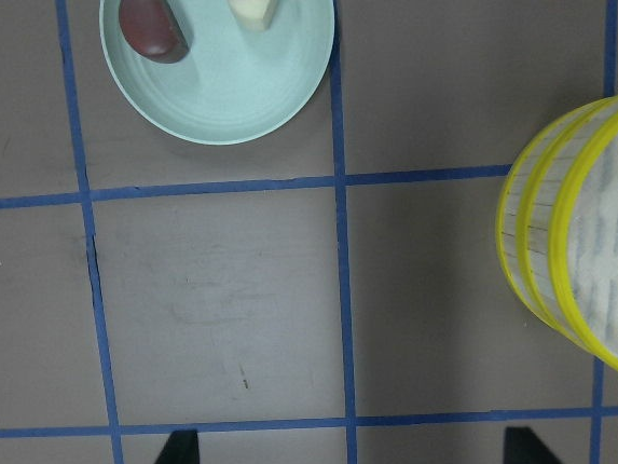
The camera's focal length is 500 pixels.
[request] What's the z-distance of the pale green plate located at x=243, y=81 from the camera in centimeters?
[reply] 45.0cm
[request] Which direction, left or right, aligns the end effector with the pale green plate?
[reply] Left
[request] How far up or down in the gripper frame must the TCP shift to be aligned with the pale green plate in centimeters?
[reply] Up: 18.8cm
